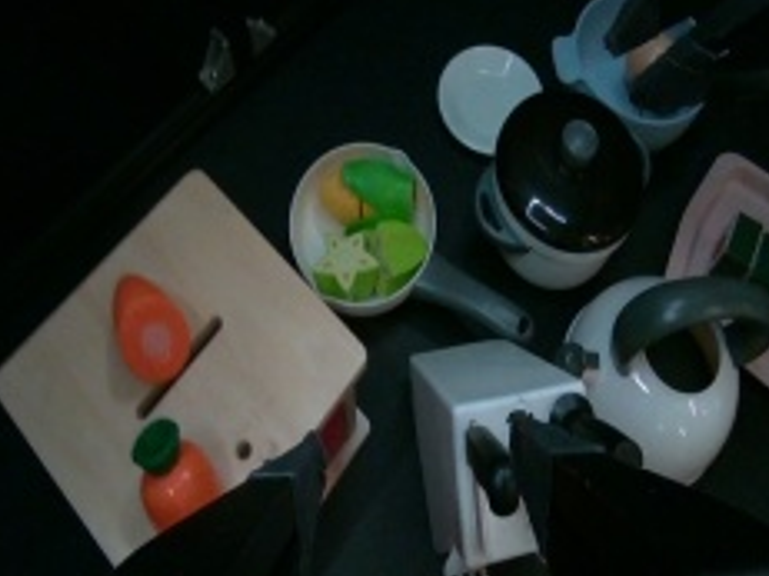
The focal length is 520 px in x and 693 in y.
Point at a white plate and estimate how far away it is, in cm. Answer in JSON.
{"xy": [487, 88], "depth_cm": 44.9}
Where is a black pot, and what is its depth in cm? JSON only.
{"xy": [574, 178], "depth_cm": 35.0}
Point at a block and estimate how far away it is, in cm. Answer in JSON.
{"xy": [457, 437], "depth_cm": 24.0}
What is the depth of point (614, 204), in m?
0.35
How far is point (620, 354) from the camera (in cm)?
30.2
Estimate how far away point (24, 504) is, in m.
0.35
